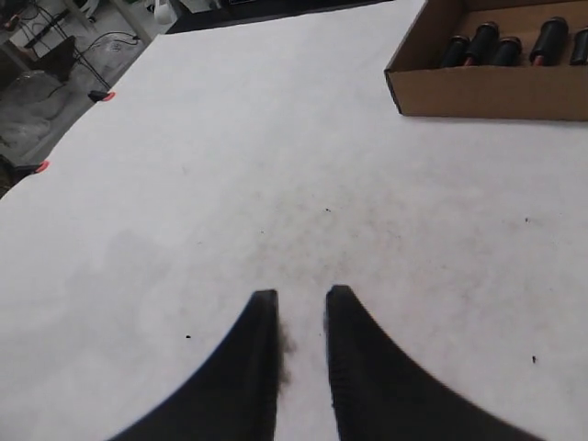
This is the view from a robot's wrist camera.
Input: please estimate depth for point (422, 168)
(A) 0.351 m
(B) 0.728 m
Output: A
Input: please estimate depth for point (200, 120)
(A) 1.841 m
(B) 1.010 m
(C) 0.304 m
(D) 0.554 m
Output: D
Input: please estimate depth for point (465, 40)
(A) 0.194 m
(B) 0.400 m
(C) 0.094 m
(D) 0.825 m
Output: B
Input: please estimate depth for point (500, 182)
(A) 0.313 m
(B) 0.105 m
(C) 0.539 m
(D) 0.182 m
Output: A
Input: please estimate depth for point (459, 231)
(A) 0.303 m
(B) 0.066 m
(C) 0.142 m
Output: A
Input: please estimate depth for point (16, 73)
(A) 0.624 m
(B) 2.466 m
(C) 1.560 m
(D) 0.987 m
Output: B
